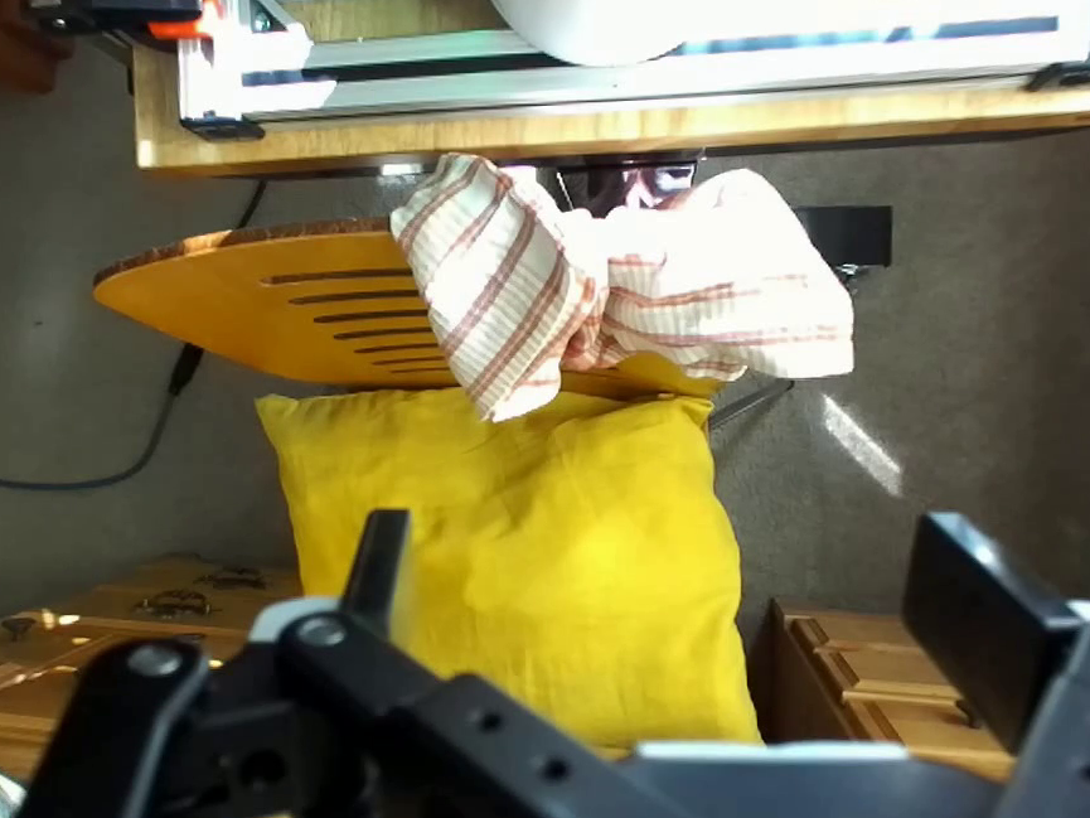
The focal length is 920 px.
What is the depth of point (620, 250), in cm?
51.3
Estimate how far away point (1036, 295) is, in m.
1.196
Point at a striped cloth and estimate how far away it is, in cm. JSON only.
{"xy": [691, 281], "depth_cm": 51.2}
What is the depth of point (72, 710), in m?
0.100
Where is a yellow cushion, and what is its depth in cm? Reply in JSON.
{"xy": [572, 599], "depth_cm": 76.5}
